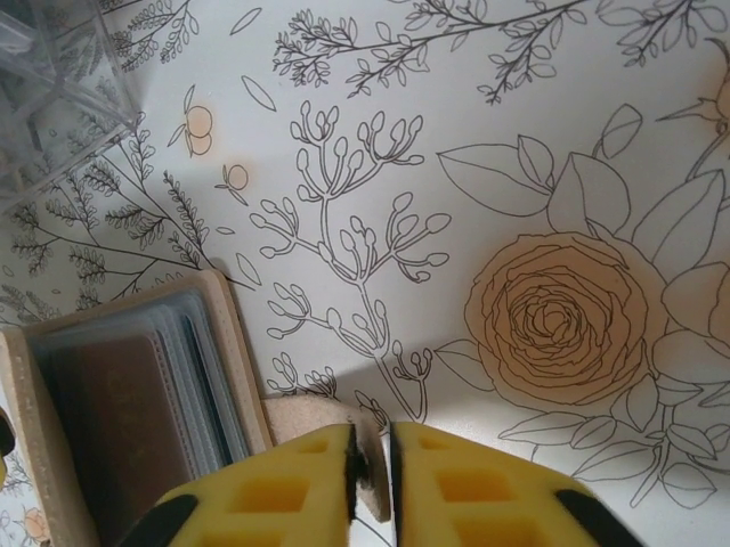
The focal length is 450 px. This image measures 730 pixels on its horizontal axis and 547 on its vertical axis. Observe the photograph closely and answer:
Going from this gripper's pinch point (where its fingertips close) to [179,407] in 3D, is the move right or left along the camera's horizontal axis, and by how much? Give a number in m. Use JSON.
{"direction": "left", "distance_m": 0.051}

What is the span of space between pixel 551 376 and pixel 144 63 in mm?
141

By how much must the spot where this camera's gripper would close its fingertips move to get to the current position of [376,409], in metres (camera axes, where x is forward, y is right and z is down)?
(0.024, 0.001, 0.000)

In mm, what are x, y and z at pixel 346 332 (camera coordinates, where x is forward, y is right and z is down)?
(117, -6, 16)

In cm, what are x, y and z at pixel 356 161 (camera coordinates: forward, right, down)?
(10.9, -0.3, -2.7)

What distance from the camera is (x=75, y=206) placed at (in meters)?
0.153

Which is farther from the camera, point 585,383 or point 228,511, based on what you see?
point 585,383

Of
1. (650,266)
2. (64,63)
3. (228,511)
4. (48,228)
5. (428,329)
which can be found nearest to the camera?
(228,511)

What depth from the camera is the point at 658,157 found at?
0.084 meters

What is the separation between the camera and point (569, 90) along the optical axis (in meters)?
0.088

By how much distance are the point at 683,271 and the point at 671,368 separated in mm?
20

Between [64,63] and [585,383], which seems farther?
[64,63]

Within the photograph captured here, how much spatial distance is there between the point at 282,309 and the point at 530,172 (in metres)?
0.073

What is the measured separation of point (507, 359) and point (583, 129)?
2.03 inches

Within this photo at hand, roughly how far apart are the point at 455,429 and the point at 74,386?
0.345ft

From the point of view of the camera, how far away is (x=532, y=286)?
9.7 centimetres

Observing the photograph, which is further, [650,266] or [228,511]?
[650,266]

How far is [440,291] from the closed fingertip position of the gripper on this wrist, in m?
0.037

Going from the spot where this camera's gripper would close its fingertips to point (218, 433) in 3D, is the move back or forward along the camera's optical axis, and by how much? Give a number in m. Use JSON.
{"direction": "forward", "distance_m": 0.029}

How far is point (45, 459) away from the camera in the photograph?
0.108m

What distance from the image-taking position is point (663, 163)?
84 millimetres

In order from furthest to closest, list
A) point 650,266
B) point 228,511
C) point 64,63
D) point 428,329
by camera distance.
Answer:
point 64,63 → point 428,329 → point 650,266 → point 228,511

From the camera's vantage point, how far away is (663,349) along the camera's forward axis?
89 millimetres

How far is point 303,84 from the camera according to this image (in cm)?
11.1

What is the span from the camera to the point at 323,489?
0.211 ft

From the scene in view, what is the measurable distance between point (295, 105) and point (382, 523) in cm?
11.3

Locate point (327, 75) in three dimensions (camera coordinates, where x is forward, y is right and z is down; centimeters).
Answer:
(10.8, -1.0, -4.8)
